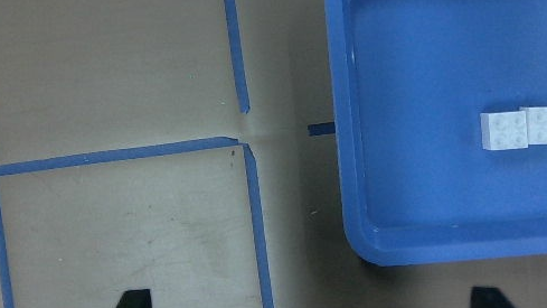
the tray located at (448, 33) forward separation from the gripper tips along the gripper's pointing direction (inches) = 12.3
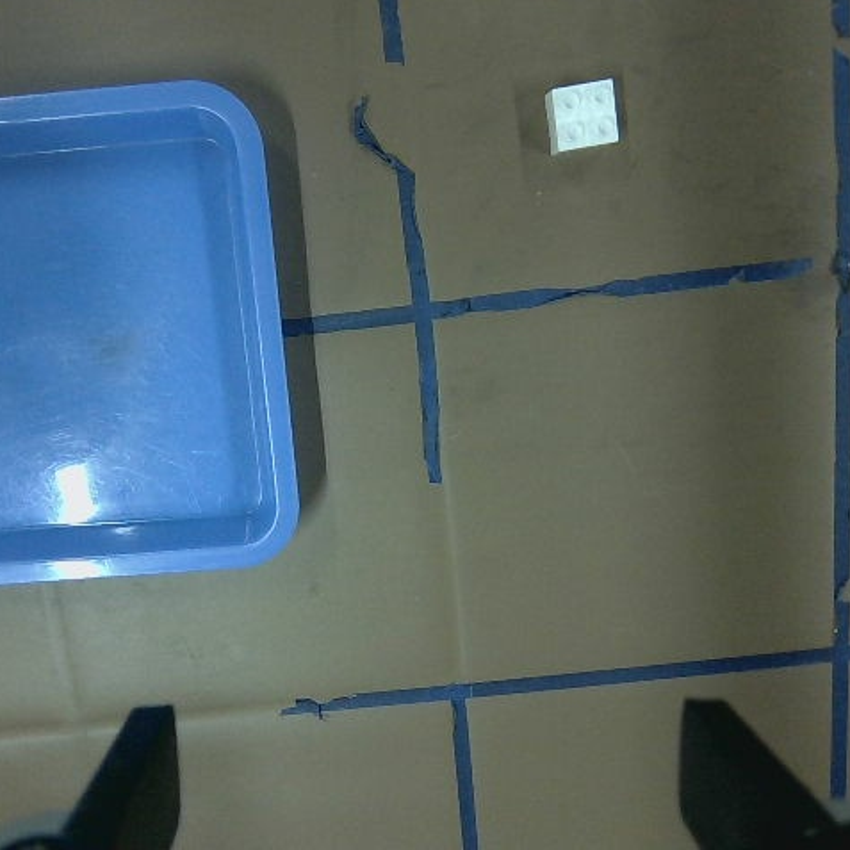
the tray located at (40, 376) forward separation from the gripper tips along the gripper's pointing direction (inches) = 13.0
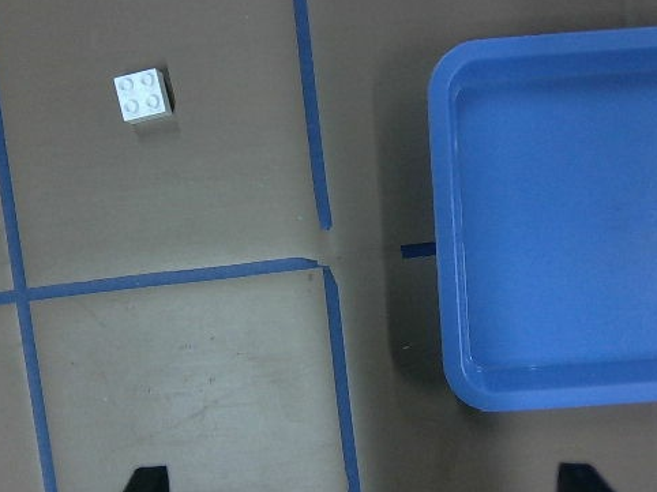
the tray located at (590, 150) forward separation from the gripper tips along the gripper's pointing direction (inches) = 12.3
